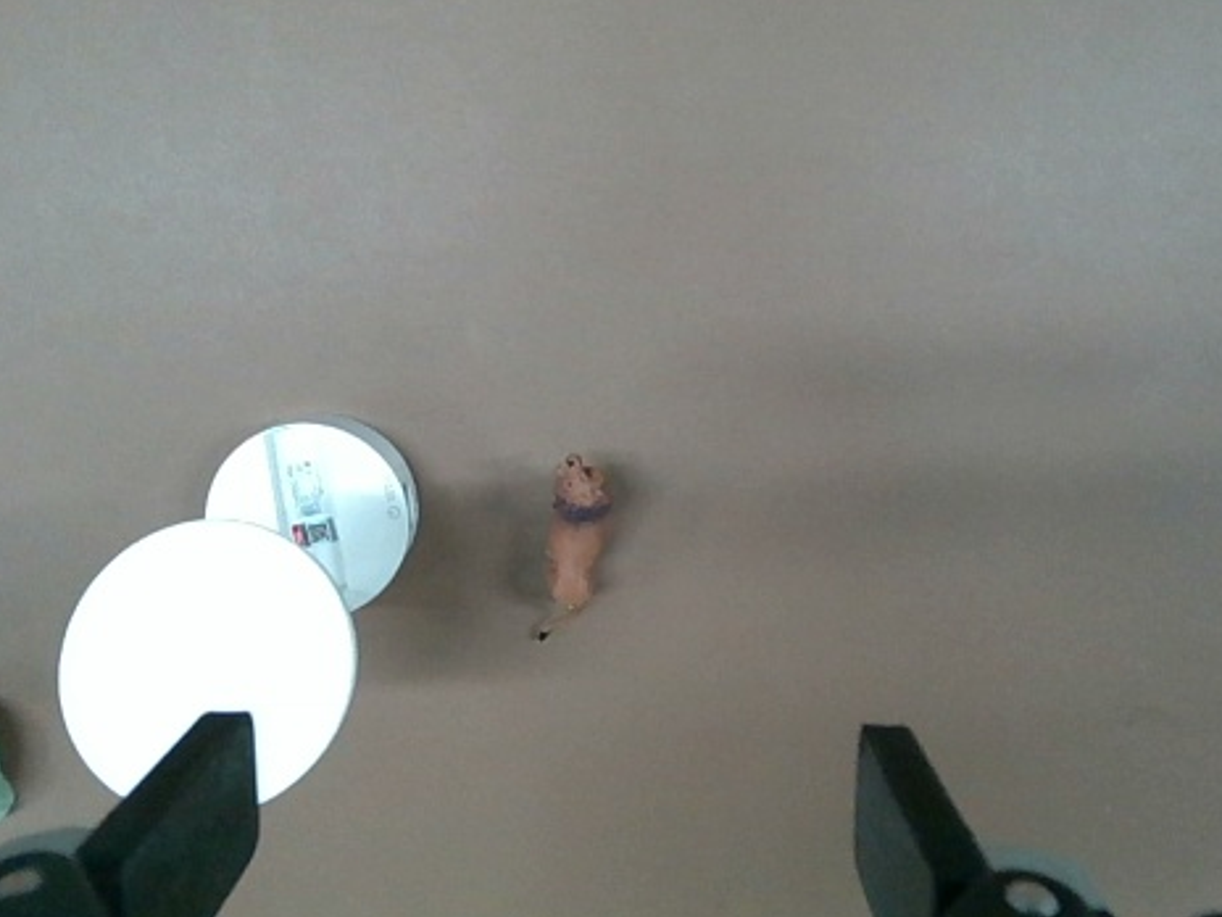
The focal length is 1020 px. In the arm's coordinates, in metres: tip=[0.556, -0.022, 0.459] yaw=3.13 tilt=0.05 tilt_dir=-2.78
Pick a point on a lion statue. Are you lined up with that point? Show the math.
Lion statue: at (575, 546)
Going straight down, the gripper lands at: (569, 459)
Gap right in the image ≈ 0.002 m
Gap up in the image ≈ -0.050 m
Image right, in the arm's axes = (cos(yaw), sin(yaw)) = (cos(3.13), sin(3.13)) = (-1.000, 0.012)
Image up, in the arm's axes = (-sin(yaw), cos(yaw)) = (-0.012, -1.000)
Move = gap right * image right + gap up * image up = 0.002 * (-1.000, 0.012) + (-0.050) * (-0.012, -1.000) = (-0.001, 0.050) m
New position = tip + move = (0.556, -0.022) + (-0.001, 0.050) = (0.555, 0.028) m
Length of the move = sqrt((-0.001)^2 + 0.050^2) = 0.050 m
Lined up (within 0.02 m)? 0.050 >= 0.02, so no
